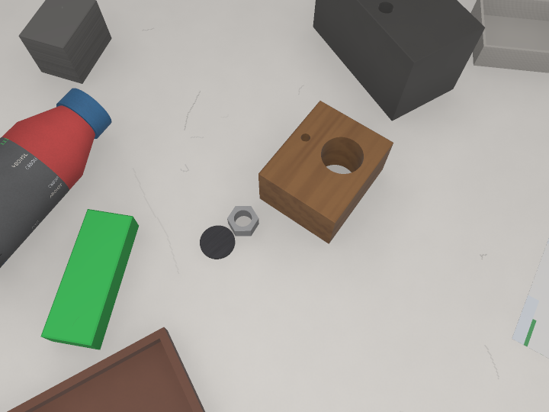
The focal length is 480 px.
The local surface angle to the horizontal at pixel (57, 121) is 26°.
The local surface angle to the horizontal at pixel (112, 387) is 0°.
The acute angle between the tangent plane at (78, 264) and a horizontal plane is 0°.
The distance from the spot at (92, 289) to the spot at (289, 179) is 12 cm.
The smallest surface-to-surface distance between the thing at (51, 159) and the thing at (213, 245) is 8 cm.
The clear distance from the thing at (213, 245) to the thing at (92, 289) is 4 cm.
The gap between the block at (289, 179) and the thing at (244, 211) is 1 cm.
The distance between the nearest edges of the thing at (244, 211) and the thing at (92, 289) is 5 cm.
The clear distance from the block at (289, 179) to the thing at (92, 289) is 7 cm.
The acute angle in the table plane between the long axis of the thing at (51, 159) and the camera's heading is 31°.
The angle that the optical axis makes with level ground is 65°.
